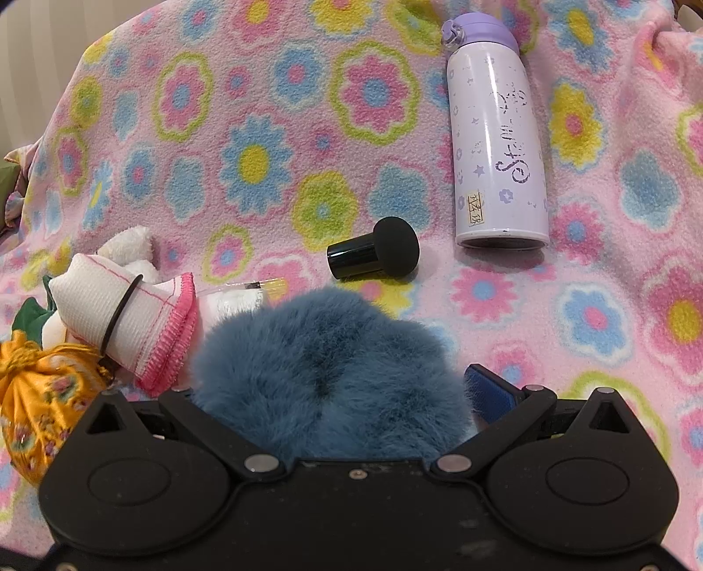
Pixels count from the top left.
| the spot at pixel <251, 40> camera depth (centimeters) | 19.5 |
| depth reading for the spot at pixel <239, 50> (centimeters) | 19.9 |
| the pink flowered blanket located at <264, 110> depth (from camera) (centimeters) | 21.6 |
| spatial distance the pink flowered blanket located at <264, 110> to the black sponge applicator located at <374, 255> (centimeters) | 14.3 |
